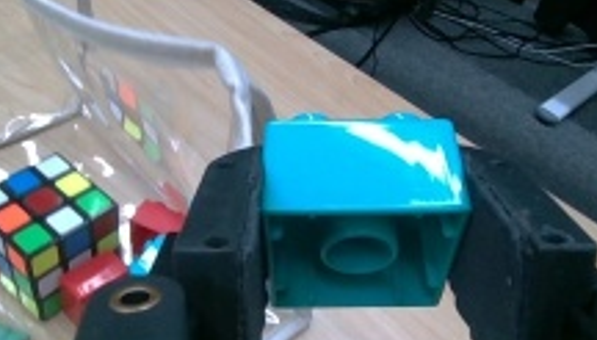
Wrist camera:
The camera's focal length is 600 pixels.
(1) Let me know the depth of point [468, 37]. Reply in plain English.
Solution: Point [468, 37] sits about 1.96 m away.
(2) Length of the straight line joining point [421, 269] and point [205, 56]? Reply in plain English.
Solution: Around 0.12 m, point to point.
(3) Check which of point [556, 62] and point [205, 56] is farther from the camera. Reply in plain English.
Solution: Point [556, 62], by depth.
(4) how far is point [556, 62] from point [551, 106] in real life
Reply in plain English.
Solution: The distance is about 0.32 m.
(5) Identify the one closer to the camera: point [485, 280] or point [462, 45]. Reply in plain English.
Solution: Closer: point [485, 280]
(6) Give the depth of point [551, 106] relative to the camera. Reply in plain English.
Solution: Point [551, 106] sits about 1.68 m away.
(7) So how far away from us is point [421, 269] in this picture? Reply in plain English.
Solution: Point [421, 269] sits about 0.10 m away.
